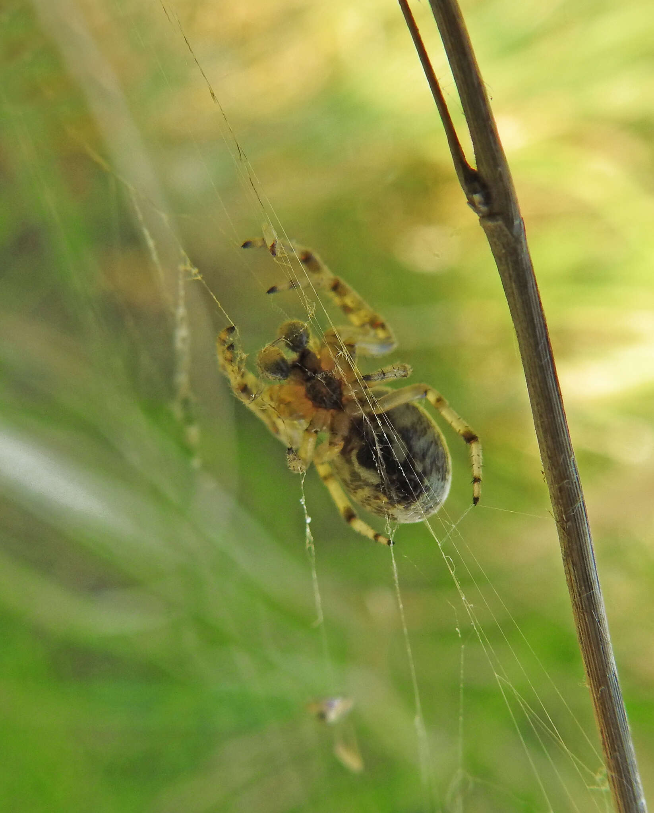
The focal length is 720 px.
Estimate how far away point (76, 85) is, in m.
0.05
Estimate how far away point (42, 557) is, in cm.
5.6
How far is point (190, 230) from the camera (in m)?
0.06
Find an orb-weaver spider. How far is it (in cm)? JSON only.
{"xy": [349, 409], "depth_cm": 3.9}
